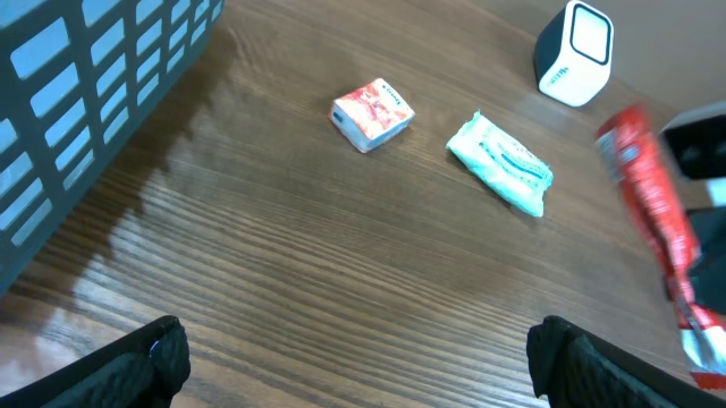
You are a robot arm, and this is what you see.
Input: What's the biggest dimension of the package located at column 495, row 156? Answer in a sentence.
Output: Taking its longest dimension, the package located at column 495, row 156 measures about 0.111 meters.
